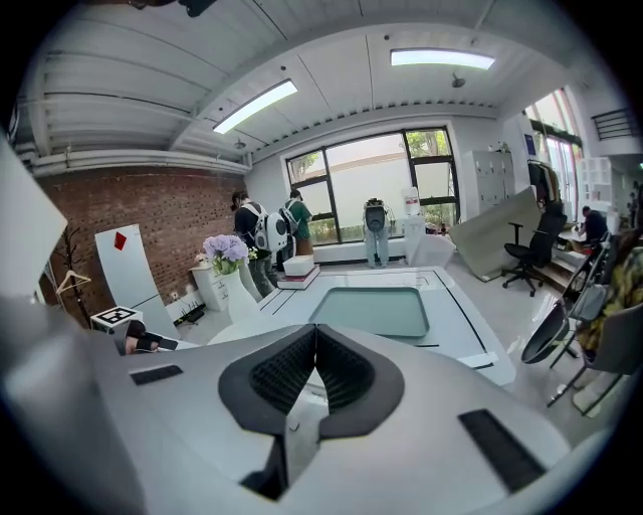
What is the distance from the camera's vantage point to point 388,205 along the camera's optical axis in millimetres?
2955

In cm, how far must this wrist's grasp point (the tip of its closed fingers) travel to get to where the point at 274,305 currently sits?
55.8

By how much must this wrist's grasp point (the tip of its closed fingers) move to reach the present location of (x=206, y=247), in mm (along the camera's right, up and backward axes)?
(-306, 64, -257)

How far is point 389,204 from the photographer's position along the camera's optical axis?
2942mm

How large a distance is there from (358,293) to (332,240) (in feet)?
9.941

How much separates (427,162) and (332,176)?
2038mm

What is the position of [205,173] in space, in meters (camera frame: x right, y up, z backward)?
(-2.362, 1.629, -2.499)

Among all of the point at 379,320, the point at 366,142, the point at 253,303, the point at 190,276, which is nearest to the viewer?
the point at 379,320

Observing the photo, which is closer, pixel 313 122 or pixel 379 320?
pixel 379 320

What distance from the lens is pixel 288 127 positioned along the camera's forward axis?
2.452 m

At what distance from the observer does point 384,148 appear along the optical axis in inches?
103.46

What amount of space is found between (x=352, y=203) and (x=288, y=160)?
6.169 ft

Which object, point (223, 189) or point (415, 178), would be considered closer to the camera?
point (415, 178)

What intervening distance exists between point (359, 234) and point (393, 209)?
919 mm

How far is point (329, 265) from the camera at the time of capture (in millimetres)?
3437

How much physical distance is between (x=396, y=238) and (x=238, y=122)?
11.056ft

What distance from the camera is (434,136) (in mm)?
2152

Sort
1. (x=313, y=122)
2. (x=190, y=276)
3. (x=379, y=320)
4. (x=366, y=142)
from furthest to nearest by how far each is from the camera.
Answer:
(x=366, y=142) → (x=313, y=122) → (x=190, y=276) → (x=379, y=320)

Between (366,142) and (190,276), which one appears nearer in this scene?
(190,276)

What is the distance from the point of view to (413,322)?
0.358 meters

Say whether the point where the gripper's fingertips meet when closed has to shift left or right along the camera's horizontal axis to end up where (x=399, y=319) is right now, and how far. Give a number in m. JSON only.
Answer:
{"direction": "right", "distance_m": 0.239}

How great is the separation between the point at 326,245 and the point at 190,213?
2897 millimetres

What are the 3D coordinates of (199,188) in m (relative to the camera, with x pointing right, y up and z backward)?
(-2.360, 1.248, -2.396)

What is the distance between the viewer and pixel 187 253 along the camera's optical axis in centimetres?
215.4

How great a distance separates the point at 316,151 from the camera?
10.023ft

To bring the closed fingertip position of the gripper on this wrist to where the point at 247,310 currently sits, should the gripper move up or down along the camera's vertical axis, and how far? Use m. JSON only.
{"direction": "down", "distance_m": 0.140}

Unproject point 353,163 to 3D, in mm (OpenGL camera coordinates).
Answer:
(728, 1898, -2939)
